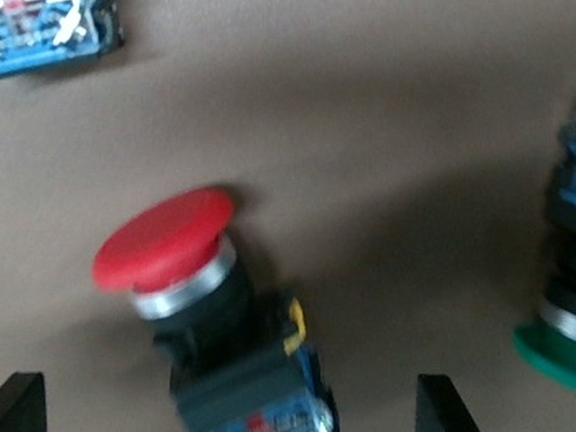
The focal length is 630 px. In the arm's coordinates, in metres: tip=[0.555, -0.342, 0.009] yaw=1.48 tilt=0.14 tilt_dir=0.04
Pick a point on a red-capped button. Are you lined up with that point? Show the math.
Red-capped button: pixel (172, 240)
Going straight down, the gripper lands at: (232, 388)
Gap right in the picture ≈ -0.013 m
Gap up in the picture ≈ 0.042 m
Picture right, in the arm's axes = (cos(yaw), sin(yaw)) = (cos(1.48), sin(1.48)) = (0.091, 0.996)
Picture up, in the arm's axes = (-sin(yaw), cos(yaw)) = (-0.996, 0.091)
Move = gap right × picture right + gap up × picture up = -0.013 × (0.091, 0.996) + 0.042 × (-0.996, 0.091) = (-0.043, -0.009) m
New position = tip + move = (0.555, -0.342) + (-0.043, -0.009) = (0.512, -0.351) m
Distance to move = √((-0.043)² + (-0.009)²) = 0.044 m
Lined up (within 0.02 m)? 0.044 ≥ 0.02, so no
